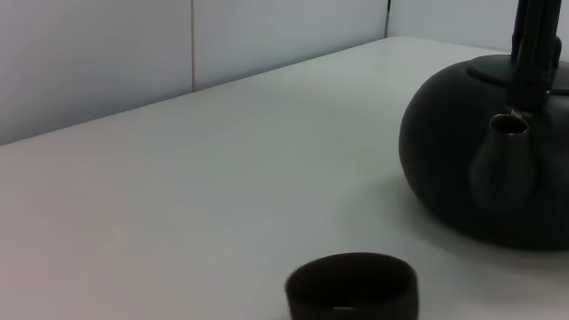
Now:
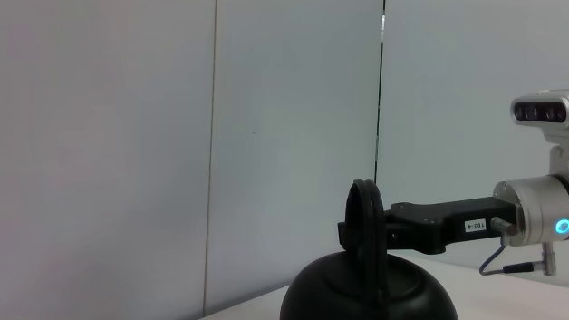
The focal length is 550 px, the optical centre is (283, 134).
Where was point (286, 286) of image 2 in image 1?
[288, 66]
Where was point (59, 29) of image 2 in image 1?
out of view
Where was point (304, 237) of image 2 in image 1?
[310, 12]
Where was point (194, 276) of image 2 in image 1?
[178, 45]
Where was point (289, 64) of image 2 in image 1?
out of view
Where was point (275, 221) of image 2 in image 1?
out of view
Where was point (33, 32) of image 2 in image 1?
out of view
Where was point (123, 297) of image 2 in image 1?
[91, 62]
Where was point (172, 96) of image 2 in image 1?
out of view
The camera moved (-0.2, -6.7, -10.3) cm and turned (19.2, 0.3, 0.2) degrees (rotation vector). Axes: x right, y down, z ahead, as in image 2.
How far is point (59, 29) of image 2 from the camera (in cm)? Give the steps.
Same point in image 1: out of view, so can't triangulate
Depth by eye ~ 47.8 cm
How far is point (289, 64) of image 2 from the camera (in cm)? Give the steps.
Same point in image 1: out of view, so can't triangulate
Depth by eye ~ 74.6 cm
